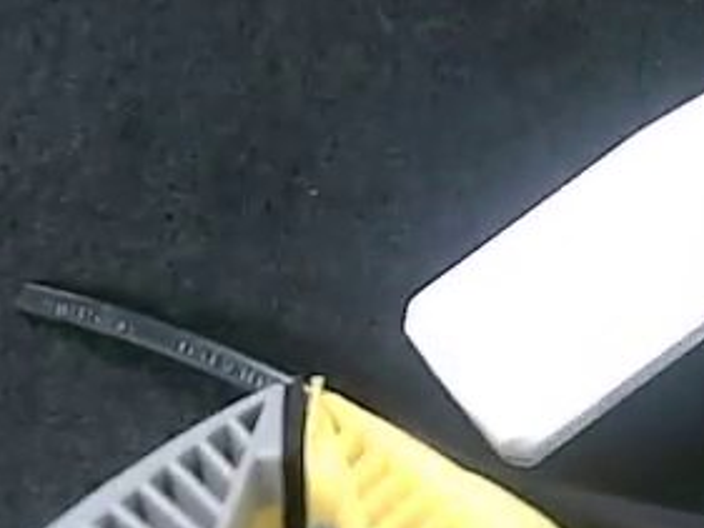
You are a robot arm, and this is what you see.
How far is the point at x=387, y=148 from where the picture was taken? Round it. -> 16 cm.
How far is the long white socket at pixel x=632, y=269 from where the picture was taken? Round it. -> 12 cm.
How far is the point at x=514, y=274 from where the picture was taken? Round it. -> 12 cm.
